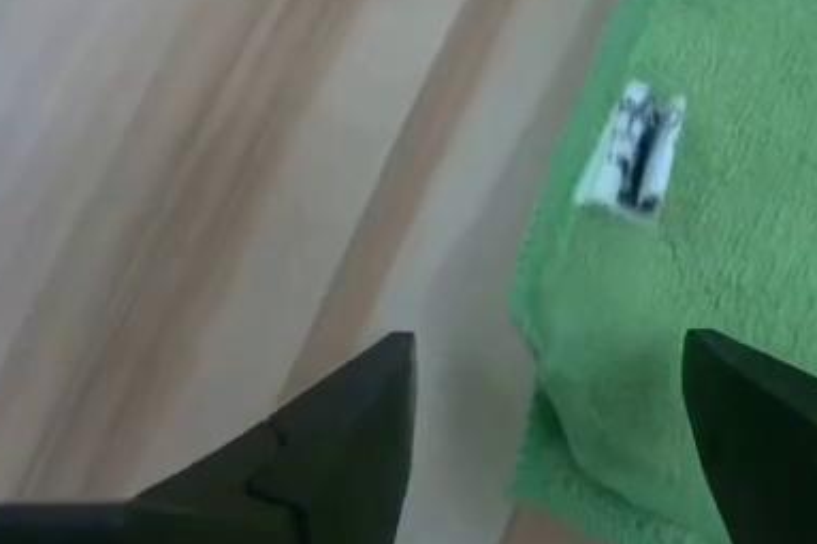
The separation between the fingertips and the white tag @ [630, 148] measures 3.9cm.
